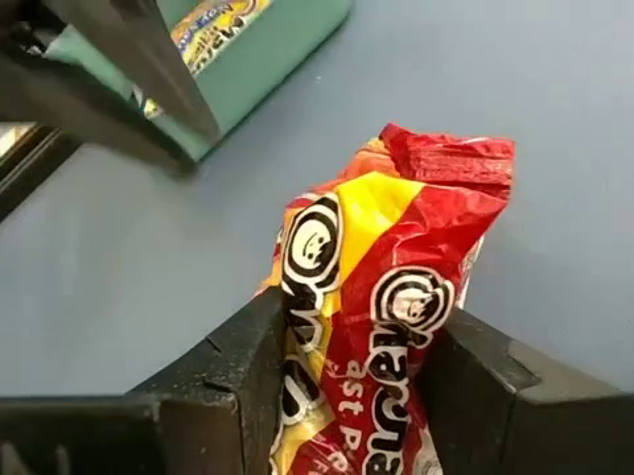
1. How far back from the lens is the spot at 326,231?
roughly 8.7 centimeters
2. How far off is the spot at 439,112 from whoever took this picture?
roughly 20.6 centimeters
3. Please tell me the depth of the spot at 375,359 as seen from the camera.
roughly 8.3 centimeters
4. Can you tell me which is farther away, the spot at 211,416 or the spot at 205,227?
the spot at 205,227
